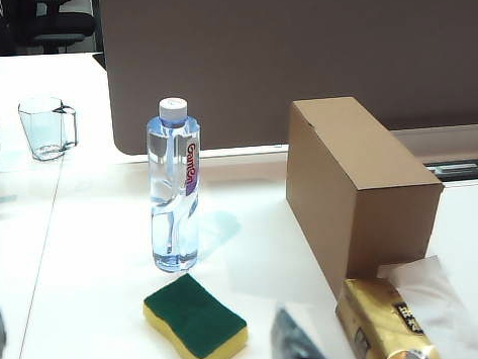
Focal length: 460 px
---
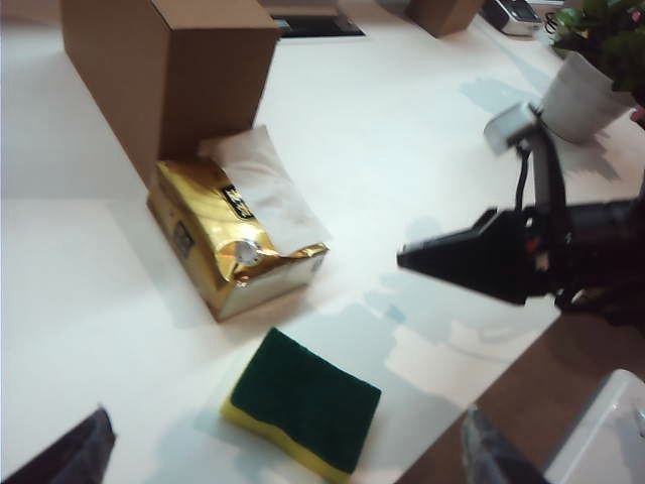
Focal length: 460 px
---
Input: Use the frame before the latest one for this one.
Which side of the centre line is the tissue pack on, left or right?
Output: right
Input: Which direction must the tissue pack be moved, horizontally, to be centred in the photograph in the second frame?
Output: right
